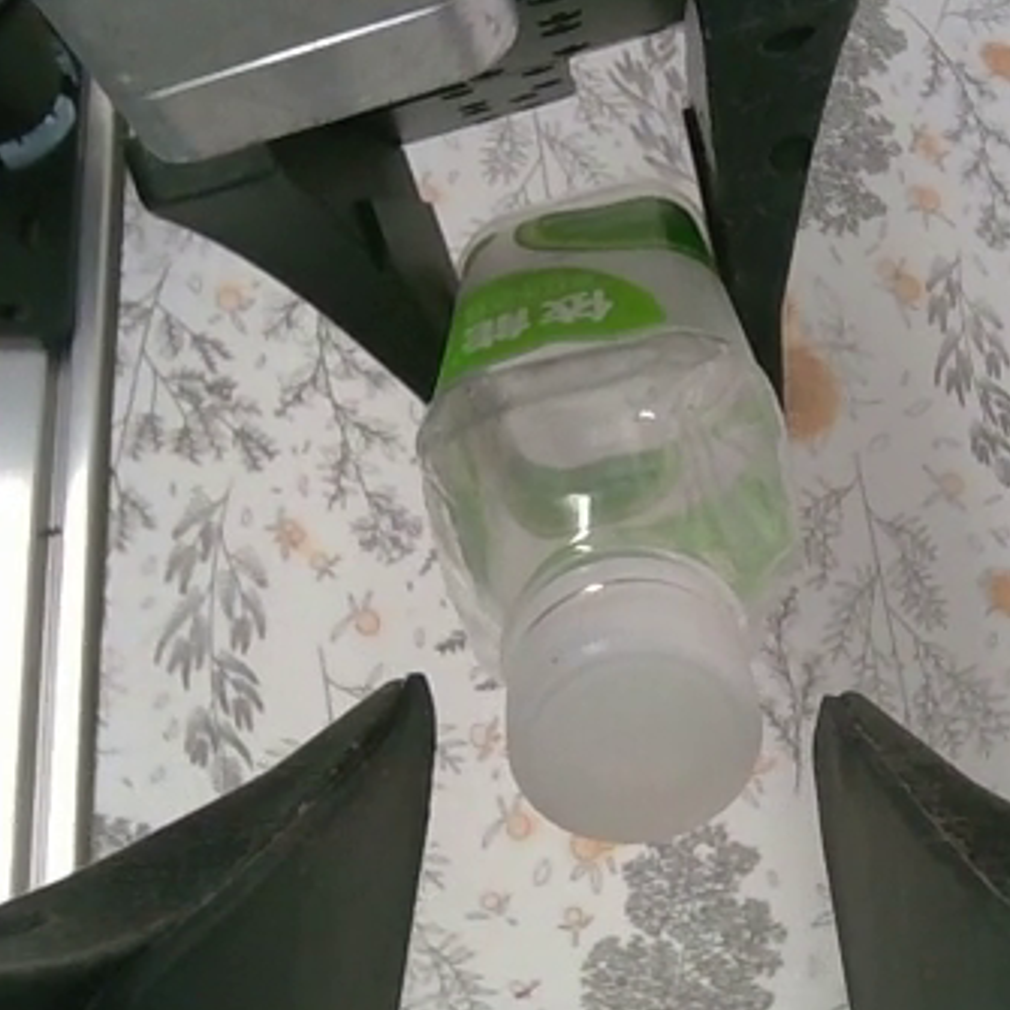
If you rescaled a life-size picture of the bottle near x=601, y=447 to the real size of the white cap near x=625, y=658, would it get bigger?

no

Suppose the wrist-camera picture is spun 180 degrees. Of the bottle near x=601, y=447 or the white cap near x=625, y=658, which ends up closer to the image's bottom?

the bottle

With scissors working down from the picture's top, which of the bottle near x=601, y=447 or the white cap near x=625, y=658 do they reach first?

the bottle

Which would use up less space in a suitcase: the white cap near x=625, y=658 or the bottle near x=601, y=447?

the white cap

